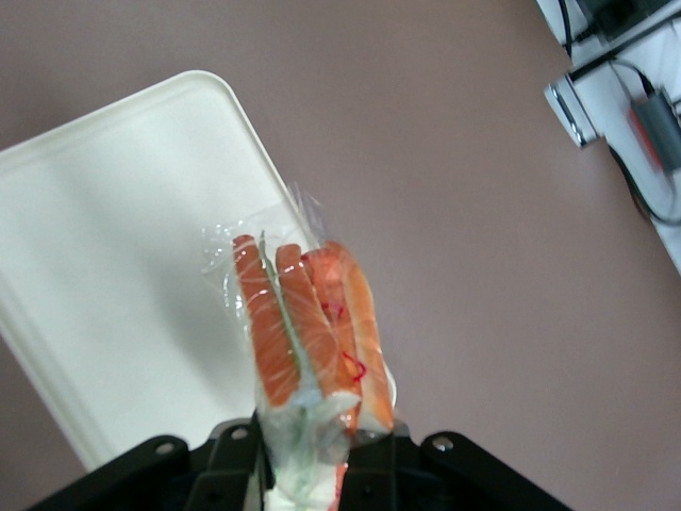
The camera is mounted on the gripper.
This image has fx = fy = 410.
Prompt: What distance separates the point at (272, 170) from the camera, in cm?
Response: That's 39.6 centimeters.

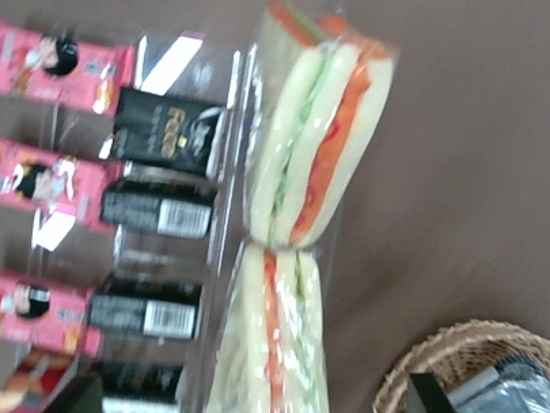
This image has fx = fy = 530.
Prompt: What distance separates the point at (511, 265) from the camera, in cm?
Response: That's 51.3 centimeters.

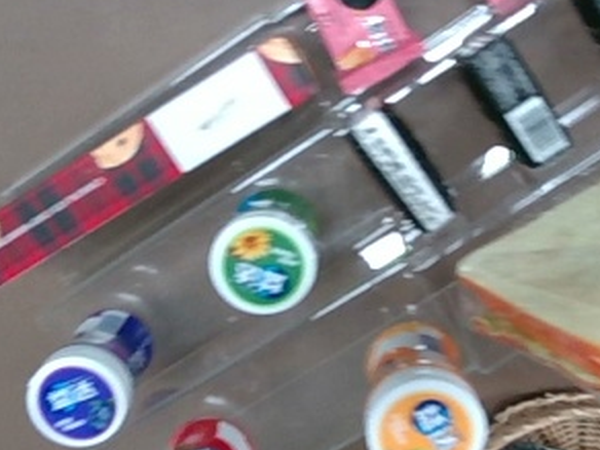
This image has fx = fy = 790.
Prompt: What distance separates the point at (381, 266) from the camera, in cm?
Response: That's 54.7 centimeters.

